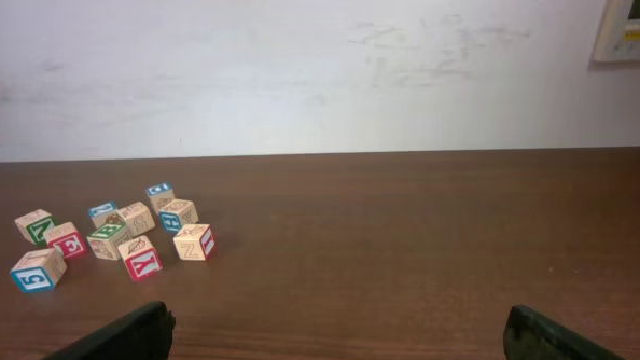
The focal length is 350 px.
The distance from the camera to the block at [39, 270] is three hundred fifty-three millimetres.
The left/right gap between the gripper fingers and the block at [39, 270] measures three hundred five millimetres to the left.
